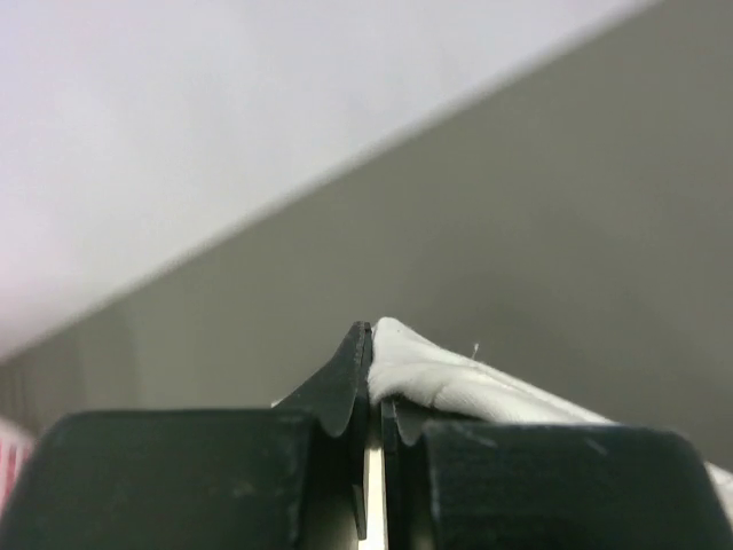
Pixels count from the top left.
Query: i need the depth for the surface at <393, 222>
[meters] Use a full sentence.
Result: Relative to the camera, the surface at <393, 222> sits at a depth of 0.342 m.
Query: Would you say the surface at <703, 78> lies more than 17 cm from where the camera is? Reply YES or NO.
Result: YES.
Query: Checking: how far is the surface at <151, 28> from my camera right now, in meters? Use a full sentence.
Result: The z-distance from the camera to the surface at <151, 28> is 0.225 m.
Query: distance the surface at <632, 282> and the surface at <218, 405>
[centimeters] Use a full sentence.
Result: The Euclidean distance from the surface at <632, 282> to the surface at <218, 405> measures 29.0 cm.
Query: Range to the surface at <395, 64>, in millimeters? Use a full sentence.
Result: The range from the camera to the surface at <395, 64> is 308 mm.
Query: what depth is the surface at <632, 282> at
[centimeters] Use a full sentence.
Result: Seen from the camera, the surface at <632, 282> lies at a depth of 28.0 cm.
